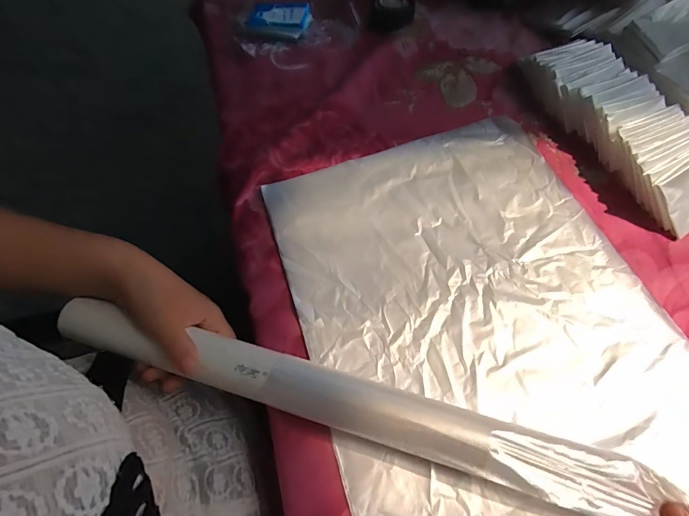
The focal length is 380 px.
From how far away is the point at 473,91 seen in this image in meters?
0.468

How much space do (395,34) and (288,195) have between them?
0.973ft

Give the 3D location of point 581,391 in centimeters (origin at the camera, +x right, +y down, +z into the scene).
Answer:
(19.3, 10.8, 30.5)

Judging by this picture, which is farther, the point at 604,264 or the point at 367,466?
the point at 604,264

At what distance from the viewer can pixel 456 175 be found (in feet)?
1.357

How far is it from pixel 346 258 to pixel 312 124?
185 millimetres

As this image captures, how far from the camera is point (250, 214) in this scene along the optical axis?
1.406 ft

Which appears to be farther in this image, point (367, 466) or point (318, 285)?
point (318, 285)

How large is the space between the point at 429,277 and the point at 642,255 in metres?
0.207

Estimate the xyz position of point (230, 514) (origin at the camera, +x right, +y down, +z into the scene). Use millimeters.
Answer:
(-86, 195, 312)

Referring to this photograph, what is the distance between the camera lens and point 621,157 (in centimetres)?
38.1

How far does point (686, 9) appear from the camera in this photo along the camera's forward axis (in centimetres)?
40.3

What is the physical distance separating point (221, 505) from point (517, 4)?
68.0 cm

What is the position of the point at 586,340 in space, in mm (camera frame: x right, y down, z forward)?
(210, 71, 322)

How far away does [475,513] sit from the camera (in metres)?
0.280

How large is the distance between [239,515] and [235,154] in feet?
1.187

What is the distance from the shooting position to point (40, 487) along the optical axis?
196 mm

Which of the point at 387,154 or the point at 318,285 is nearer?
the point at 318,285

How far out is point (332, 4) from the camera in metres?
0.614

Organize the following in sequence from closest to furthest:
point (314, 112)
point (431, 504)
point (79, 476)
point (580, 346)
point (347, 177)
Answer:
point (79, 476) → point (431, 504) → point (580, 346) → point (347, 177) → point (314, 112)

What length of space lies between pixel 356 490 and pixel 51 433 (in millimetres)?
198

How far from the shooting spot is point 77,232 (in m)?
0.336

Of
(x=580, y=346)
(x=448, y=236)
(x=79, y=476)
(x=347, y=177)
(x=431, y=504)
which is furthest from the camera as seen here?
(x=347, y=177)
